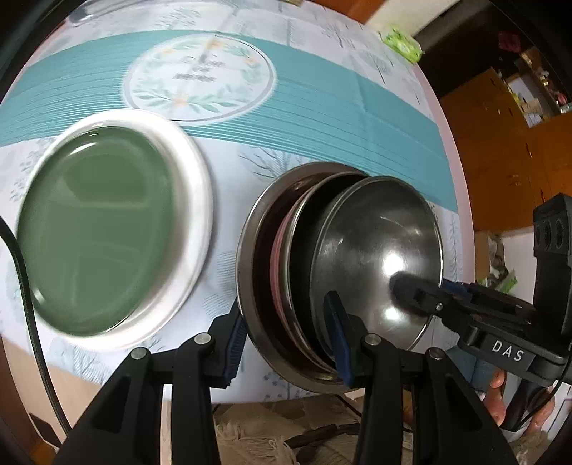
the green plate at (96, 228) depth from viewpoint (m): 0.141
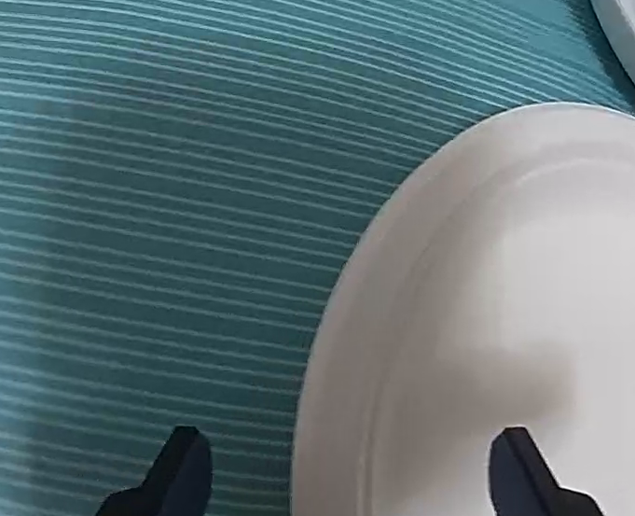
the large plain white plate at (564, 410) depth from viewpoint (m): 0.156
